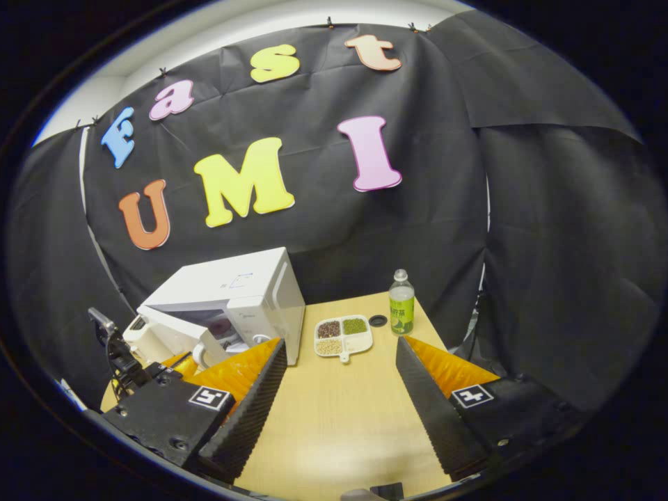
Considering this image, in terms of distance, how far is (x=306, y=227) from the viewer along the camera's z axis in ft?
2.663

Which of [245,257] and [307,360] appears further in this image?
[245,257]

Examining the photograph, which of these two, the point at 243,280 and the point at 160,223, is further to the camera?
the point at 160,223

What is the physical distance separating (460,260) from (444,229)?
0.593ft

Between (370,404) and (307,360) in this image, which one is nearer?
(370,404)

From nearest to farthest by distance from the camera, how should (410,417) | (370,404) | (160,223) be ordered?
(410,417) → (370,404) → (160,223)

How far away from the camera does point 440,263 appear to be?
0.851 metres

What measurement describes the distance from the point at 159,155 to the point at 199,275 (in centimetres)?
64.2

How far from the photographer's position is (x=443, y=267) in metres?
0.857

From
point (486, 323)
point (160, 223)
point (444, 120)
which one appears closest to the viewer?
point (444, 120)

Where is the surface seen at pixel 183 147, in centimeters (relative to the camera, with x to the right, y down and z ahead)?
(-58.6, -46.3, 63.3)

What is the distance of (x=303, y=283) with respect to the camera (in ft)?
2.882

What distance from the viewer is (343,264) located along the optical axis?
0.857 m

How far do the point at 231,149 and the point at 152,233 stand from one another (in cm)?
56.5

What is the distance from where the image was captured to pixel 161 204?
0.730 meters

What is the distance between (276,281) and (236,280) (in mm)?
102

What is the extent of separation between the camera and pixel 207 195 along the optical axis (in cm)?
74.0

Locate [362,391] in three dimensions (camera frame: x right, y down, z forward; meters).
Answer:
(0.064, 0.351, 0.398)

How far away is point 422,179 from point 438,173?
71 mm

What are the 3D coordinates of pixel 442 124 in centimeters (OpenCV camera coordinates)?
(41.4, -55.5, 65.4)

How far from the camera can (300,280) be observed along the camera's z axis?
874 mm

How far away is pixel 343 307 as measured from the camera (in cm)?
73.9

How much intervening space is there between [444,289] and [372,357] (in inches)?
22.40
